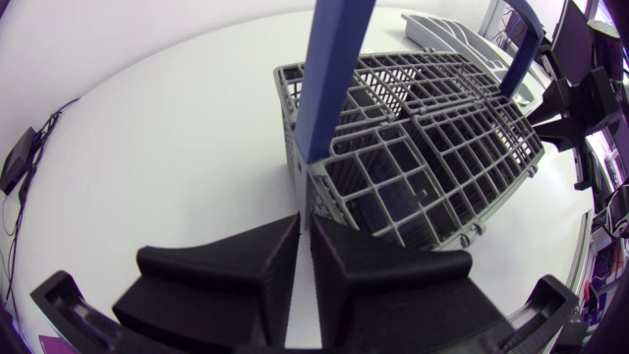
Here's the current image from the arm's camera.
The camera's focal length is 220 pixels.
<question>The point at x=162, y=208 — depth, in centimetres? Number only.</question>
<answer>20.7</answer>
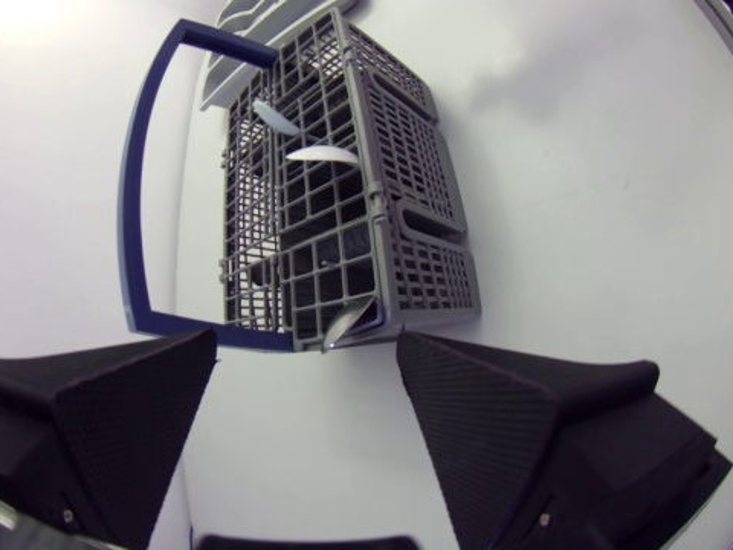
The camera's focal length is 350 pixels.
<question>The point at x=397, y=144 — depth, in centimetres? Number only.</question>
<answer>19.9</answer>
